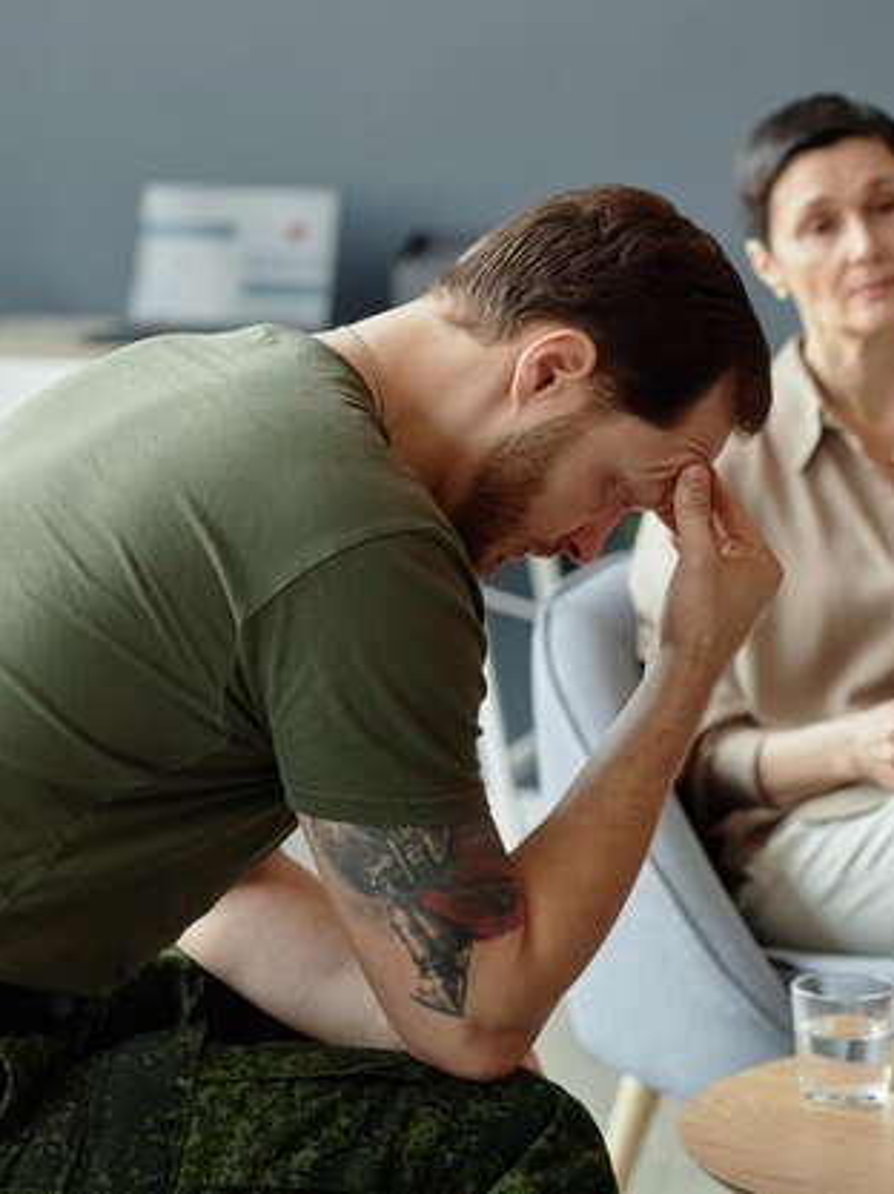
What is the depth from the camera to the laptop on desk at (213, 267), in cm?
417.6
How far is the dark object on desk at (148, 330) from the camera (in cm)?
411.3
